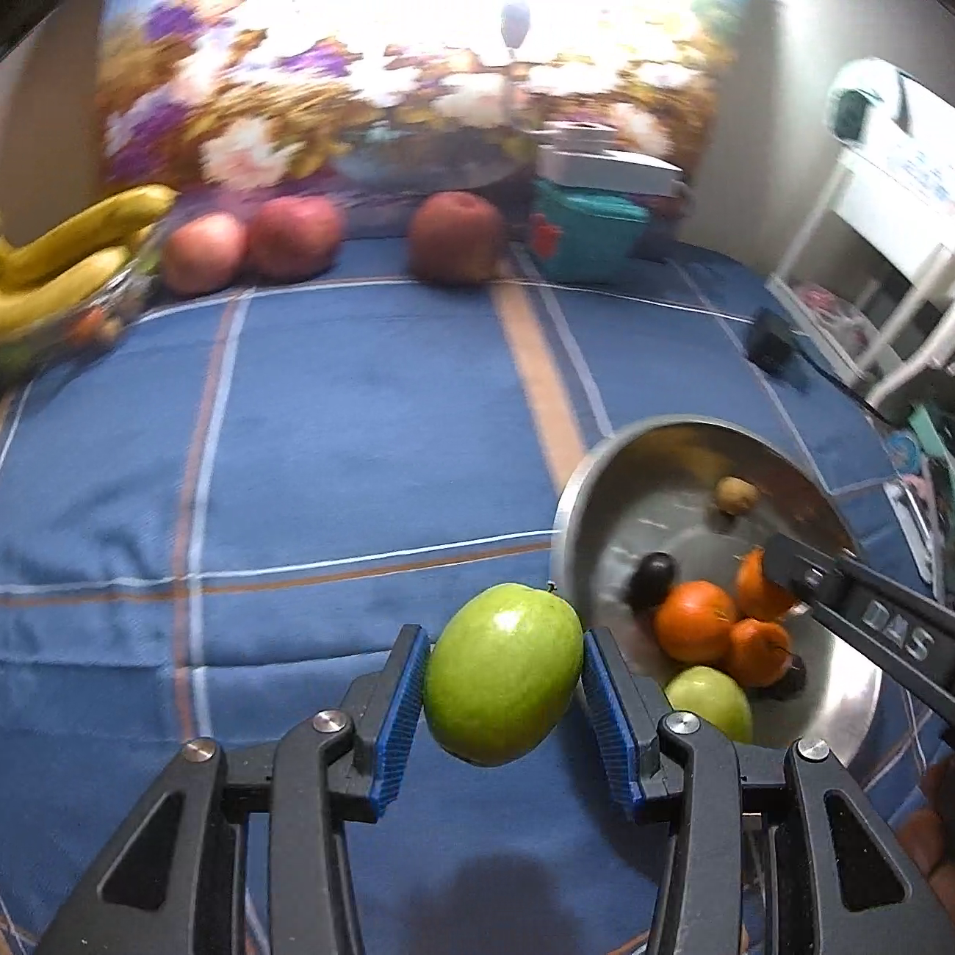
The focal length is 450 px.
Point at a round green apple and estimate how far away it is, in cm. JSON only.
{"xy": [506, 661], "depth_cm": 9.9}
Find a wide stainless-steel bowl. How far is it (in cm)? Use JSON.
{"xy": [640, 492], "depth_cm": 24.5}
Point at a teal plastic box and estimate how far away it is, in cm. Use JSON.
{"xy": [584, 233], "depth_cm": 30.9}
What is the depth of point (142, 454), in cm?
19.7
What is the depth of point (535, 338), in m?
0.30
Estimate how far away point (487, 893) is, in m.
0.14
